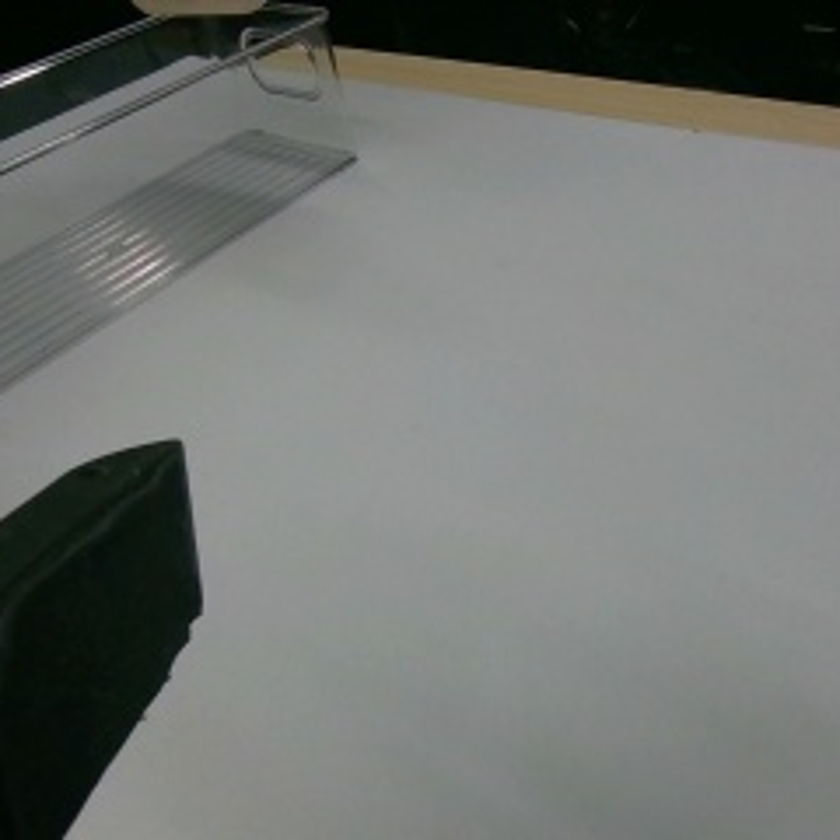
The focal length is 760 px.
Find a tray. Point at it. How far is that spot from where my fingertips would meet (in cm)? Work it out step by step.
Where the fingertips would meet: at (556, 463), depth ~ 11.2 cm
Tray: at (47, 232), depth ~ 37.4 cm
Forward = object depth - fingertip depth = 37.4 - 11.2 = 26.2 cm
Right of the fingertips ~ -23.1 cm
Down from the fingertips ~ -9.9 cm
Total distance = sqrt(forward**2 + right**2 + down**2) = sqrt(26.2**2 + (-23.1)**2 + (-9.9)**2) = 36.3 cm
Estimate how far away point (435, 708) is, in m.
0.178
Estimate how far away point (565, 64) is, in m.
1.592
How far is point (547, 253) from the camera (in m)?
0.314
